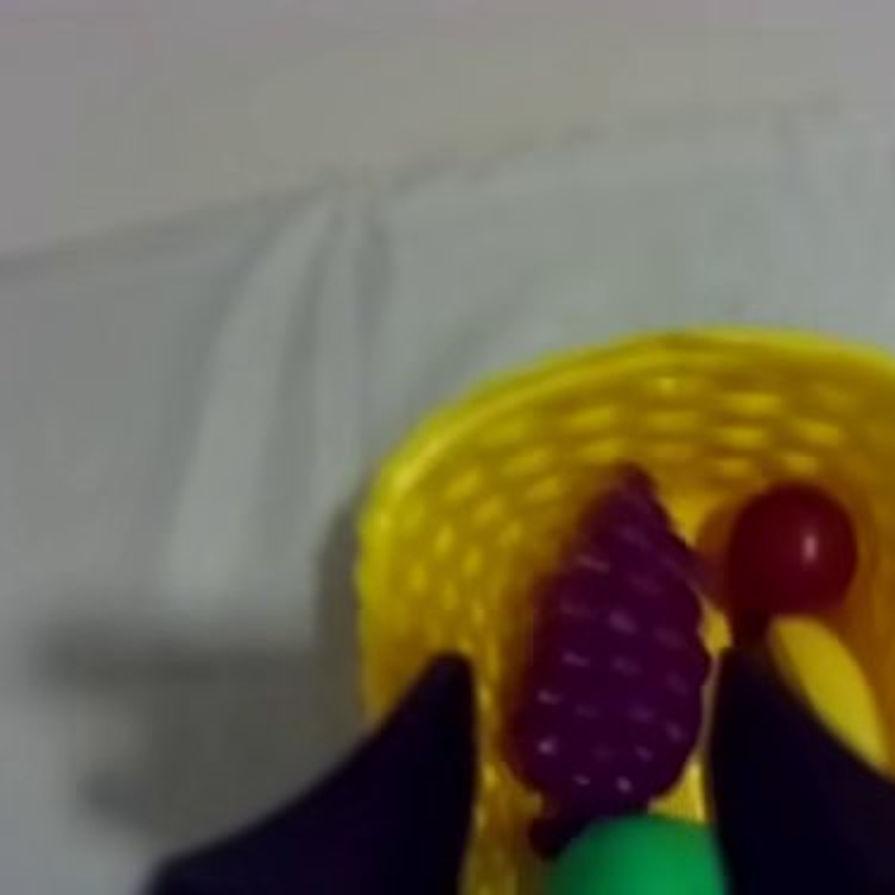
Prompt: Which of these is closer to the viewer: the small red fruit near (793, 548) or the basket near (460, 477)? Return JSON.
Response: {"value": "basket"}

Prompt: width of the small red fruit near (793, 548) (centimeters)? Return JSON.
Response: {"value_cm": 5.0}

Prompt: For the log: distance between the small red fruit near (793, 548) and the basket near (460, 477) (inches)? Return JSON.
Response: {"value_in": 4.7}

